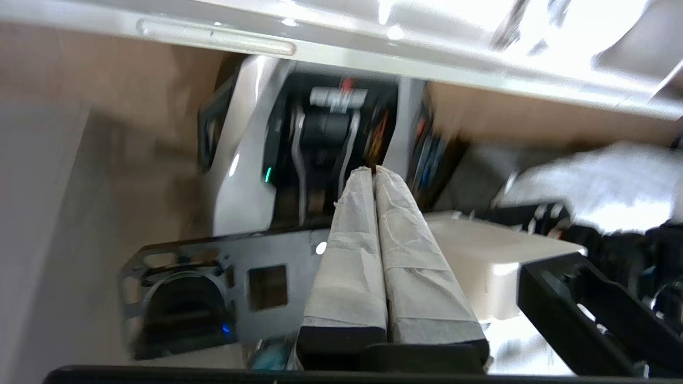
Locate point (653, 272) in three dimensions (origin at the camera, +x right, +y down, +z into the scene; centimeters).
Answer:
(49.5, 11.9, 54.8)

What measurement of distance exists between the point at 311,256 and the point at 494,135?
1.19 m

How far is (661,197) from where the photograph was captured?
1203 millimetres

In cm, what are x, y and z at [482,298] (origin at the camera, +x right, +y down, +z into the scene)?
(13.7, 9.9, 33.9)

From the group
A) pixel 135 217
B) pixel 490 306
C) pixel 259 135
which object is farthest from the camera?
pixel 135 217

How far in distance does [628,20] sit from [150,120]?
3.606ft

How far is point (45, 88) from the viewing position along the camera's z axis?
786 millimetres

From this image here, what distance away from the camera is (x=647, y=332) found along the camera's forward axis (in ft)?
1.01

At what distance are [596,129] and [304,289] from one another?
5.928ft

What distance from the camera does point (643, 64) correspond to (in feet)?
2.15

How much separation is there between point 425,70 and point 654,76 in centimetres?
57.1

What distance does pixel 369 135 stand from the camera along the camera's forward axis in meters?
0.91

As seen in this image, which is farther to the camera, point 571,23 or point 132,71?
point 132,71

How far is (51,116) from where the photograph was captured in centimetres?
77.3

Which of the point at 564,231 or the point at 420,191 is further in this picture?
the point at 420,191

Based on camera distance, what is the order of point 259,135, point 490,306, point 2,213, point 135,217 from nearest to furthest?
point 490,306, point 2,213, point 259,135, point 135,217

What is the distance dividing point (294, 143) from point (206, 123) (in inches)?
8.03

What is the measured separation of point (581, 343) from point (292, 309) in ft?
1.12

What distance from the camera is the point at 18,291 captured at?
0.47 m

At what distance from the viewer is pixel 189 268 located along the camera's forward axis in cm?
42.4

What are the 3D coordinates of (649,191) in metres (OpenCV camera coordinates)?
(1.088, -0.025, 1.218)

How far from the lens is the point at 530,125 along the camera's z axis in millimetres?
1462

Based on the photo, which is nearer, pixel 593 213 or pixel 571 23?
pixel 571 23
